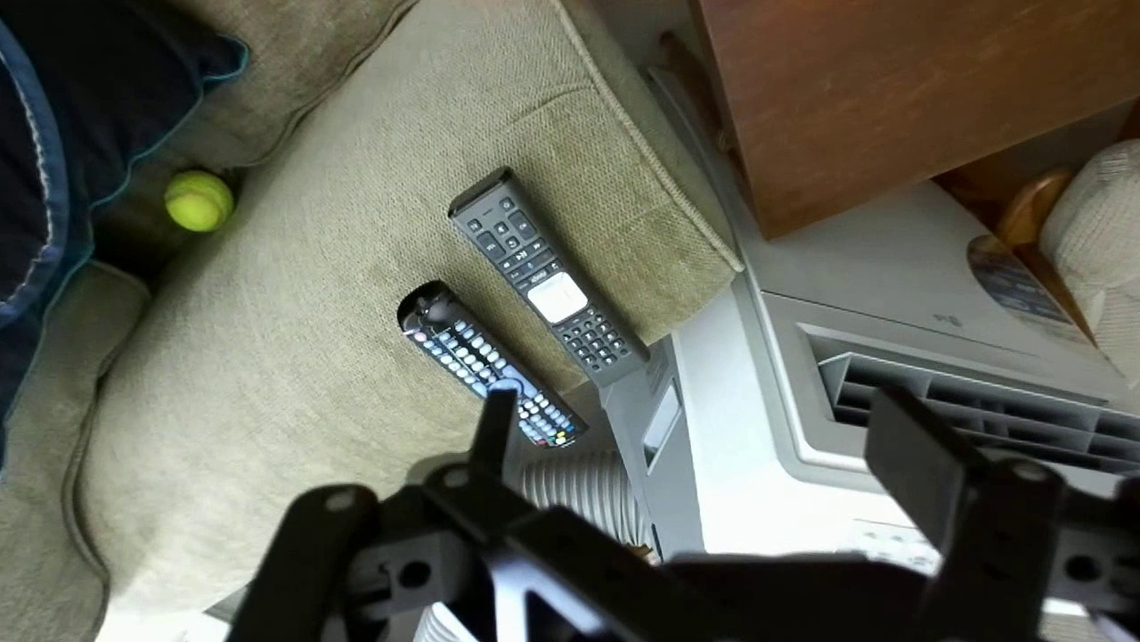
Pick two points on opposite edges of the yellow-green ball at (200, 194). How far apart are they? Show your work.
Actual size ≈ 6.4 cm
Edge pixels: (184, 228), (212, 173)
Size in pixels = √((212 − 184)² + (228 − 173)²) = 62 px
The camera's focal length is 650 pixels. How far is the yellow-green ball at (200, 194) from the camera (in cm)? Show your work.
Depth = focal length × actual size ÷ size in pixels = 650 × 6.4 ÷ 62 = 67.1 cm
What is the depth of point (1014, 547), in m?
0.089
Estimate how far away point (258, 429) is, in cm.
56.9
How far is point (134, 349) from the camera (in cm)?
64.8
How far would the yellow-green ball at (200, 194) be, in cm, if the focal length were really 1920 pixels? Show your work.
Depth = focal length × actual size ÷ size in pixels = 1920 × 6.4 ÷ 62 = 198.2 cm
